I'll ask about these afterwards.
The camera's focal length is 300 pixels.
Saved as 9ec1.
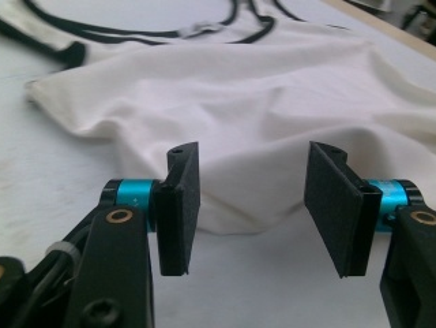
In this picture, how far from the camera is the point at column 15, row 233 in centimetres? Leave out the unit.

14.4

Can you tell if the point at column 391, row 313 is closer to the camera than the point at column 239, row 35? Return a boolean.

True

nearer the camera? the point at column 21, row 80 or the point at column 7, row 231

point at column 7, row 231

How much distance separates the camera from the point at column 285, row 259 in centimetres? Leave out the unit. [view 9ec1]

15.4

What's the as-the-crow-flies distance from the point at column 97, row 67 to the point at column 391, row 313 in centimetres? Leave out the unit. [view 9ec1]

21.4

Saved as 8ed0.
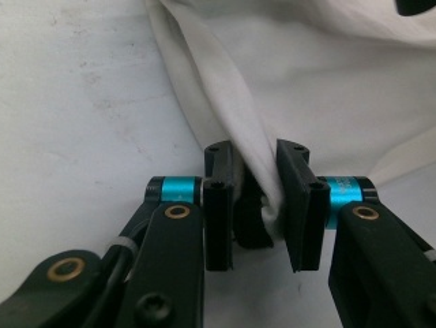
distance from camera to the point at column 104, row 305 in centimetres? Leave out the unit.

5.3

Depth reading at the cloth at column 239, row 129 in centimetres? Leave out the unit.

10.7

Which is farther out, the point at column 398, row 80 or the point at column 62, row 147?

point at column 398, row 80

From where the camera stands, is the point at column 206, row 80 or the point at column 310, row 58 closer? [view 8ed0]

point at column 206, row 80

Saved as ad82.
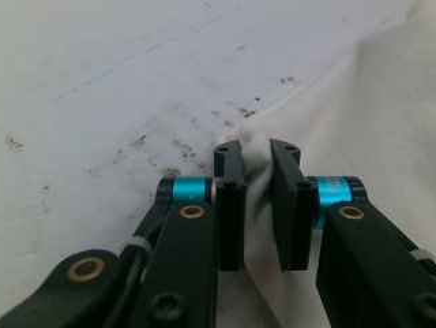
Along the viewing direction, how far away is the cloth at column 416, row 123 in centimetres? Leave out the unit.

13.4

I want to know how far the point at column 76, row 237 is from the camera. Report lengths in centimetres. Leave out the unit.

9.7

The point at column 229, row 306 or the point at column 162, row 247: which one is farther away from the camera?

point at column 229, row 306

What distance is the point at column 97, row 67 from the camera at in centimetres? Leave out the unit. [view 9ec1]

20.8

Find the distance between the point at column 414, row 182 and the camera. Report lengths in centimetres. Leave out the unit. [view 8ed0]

12.9

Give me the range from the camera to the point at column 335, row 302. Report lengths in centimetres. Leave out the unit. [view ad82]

7.0

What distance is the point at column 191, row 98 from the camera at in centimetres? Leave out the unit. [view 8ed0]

12.3

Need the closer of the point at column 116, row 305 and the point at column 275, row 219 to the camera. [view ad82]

point at column 116, row 305

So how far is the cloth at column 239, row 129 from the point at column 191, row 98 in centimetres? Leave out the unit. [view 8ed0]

2.9

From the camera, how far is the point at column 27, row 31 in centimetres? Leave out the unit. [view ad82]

14.1

